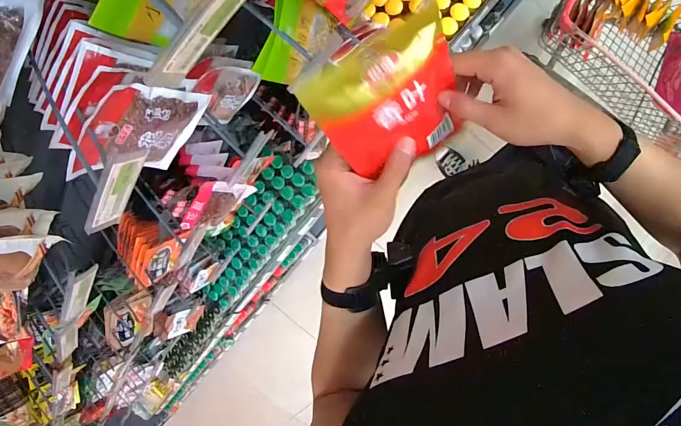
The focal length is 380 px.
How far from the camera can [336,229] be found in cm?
35.5

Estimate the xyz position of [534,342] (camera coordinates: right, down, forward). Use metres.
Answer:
(0.122, 0.090, 0.211)

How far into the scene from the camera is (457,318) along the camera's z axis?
0.944ft

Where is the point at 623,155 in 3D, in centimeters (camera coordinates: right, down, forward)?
(24.3, -4.0, 25.3)

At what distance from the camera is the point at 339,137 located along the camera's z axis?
30.1 cm

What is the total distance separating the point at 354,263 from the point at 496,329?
161mm

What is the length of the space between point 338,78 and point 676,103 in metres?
0.948

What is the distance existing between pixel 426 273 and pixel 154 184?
53.9 cm

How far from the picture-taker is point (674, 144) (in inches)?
26.35

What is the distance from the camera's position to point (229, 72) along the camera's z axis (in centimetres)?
60.1

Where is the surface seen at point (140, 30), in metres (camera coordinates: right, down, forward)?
(-0.234, -0.192, 0.342)

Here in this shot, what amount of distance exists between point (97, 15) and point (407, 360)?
1.458ft

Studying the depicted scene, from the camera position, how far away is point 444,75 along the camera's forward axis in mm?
301

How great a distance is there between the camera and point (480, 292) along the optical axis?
0.963 ft

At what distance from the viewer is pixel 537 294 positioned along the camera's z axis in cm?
24.8

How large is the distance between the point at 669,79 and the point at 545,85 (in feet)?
2.725

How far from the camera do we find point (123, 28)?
12.90 inches
